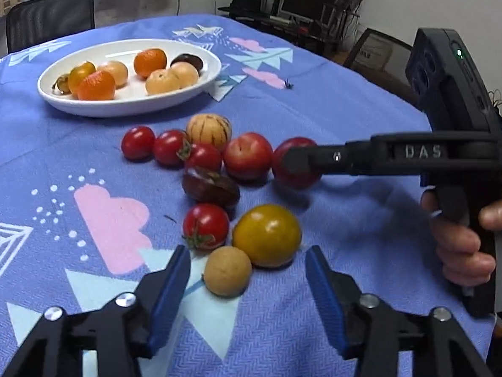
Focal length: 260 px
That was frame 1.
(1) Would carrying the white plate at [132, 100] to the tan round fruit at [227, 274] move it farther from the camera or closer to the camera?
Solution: Closer.
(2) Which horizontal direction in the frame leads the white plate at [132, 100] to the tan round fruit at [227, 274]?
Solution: Right.
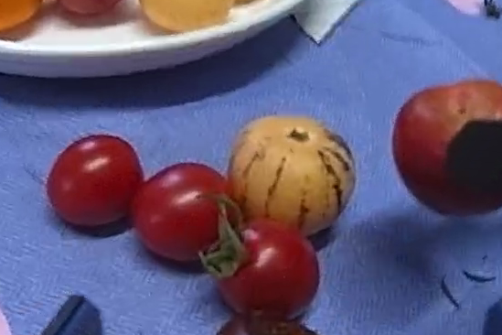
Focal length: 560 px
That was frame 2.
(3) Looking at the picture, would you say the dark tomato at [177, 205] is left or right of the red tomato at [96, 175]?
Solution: Right.
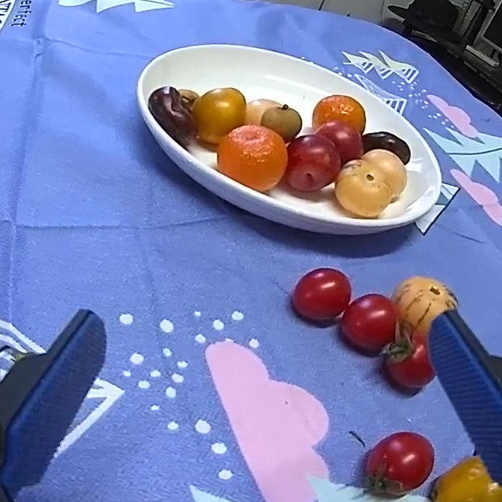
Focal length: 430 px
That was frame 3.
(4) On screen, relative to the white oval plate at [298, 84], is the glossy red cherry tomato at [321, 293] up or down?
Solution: Down.
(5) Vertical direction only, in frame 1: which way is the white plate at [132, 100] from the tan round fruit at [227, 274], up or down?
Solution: Up.
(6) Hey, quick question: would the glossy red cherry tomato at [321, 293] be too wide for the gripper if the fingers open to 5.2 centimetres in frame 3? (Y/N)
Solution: N.
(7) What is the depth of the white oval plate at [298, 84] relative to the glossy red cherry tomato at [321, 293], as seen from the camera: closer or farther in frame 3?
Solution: Farther.
